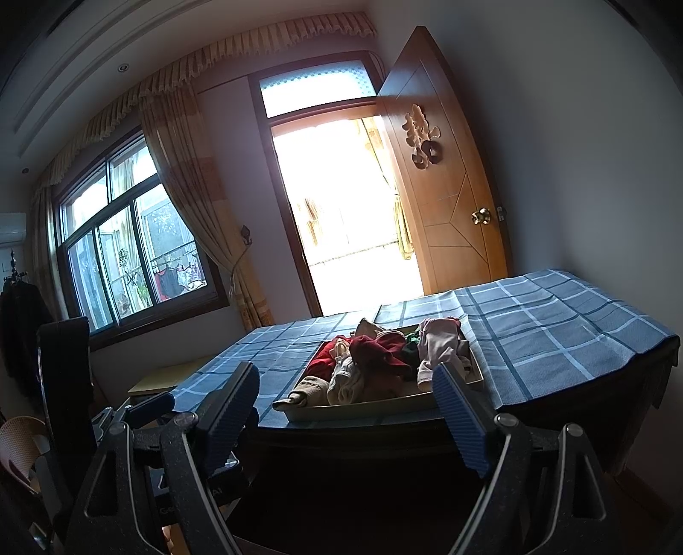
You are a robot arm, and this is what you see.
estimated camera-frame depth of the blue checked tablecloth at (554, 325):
1.3ft
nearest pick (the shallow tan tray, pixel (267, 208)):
The shallow tan tray
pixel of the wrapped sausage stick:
Not visible
